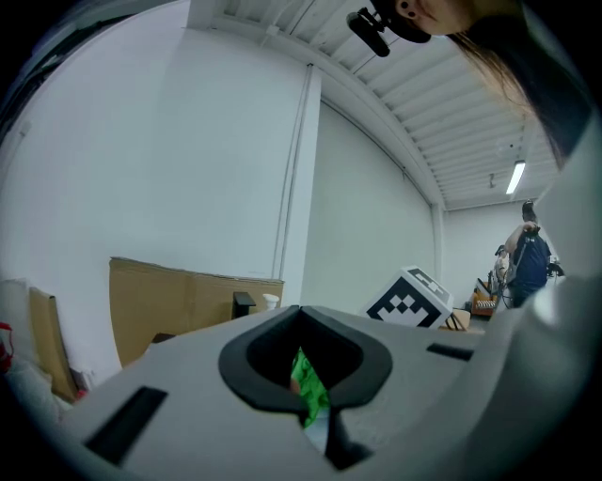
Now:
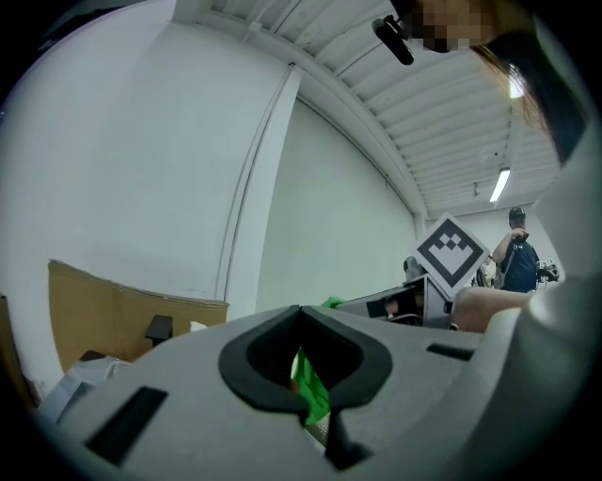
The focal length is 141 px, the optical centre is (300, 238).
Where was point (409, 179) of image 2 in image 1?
[426, 171]
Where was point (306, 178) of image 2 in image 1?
[331, 175]
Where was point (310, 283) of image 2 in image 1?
[337, 268]
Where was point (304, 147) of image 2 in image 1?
[328, 146]
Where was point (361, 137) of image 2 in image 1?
[379, 131]
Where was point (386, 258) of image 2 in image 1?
[403, 248]
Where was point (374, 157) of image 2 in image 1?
[392, 150]
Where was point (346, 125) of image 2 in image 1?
[364, 120]
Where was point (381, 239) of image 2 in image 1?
[399, 230]
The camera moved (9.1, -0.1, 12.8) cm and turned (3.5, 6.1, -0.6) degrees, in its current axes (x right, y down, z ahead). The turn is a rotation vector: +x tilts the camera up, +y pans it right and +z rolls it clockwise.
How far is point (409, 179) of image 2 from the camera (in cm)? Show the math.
Match in image 1: (426, 171)
Lens distortion: too large to triangulate
Estimated depth ≈ 220.0 cm
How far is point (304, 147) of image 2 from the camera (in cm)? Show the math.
Match in image 1: (328, 146)
Lens distortion: too large to triangulate
Estimated depth ≈ 95.1 cm
